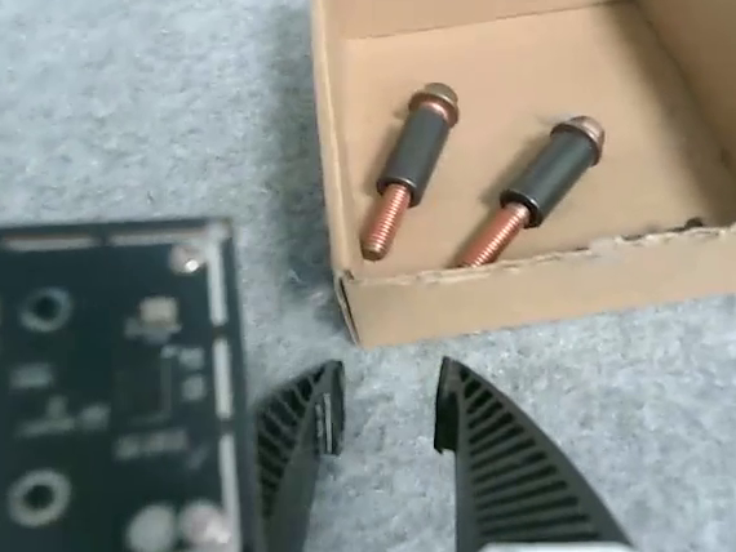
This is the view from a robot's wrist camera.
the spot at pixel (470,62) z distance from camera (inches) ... 10
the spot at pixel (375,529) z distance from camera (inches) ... 6
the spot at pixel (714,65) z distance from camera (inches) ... 8
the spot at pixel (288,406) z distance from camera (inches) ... 5
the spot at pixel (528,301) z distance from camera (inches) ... 7
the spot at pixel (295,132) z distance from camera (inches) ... 10
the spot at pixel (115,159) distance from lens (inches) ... 10
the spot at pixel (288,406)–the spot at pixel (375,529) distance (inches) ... 3
